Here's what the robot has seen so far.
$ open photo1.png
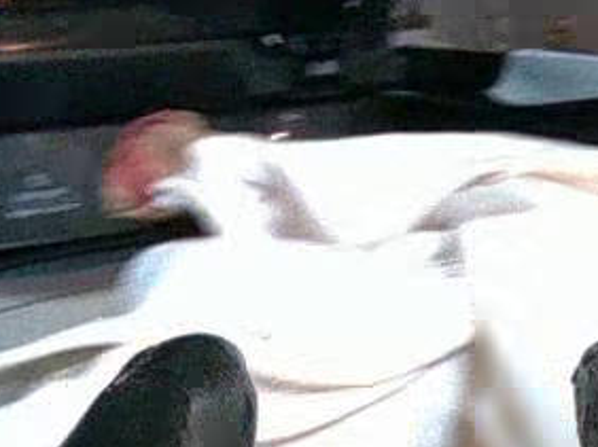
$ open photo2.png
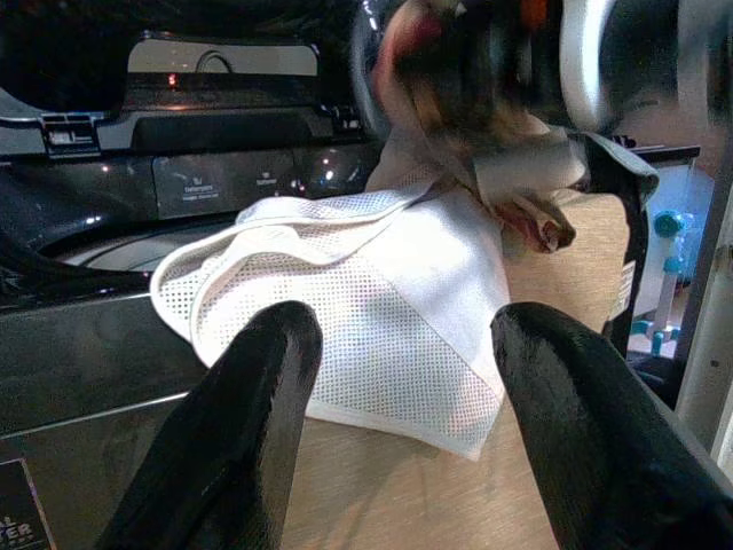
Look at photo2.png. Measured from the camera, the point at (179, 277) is 19.4cm away.
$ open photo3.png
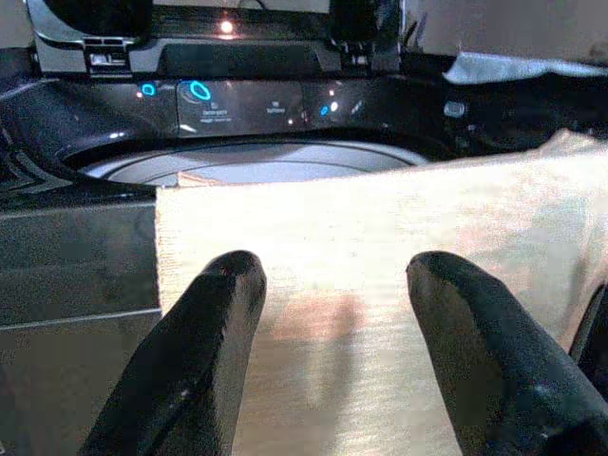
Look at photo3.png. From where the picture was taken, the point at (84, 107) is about 46.5cm away.
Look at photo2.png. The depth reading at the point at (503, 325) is 10.2cm.
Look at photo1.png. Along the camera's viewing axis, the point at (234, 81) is 63.4cm out.
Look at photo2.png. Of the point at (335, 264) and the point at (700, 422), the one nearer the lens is the point at (335, 264).
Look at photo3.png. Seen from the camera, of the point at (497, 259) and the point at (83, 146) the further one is the point at (83, 146).
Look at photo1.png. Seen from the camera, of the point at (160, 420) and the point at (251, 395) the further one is the point at (251, 395).
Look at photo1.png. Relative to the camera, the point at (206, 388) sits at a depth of 8.7cm.
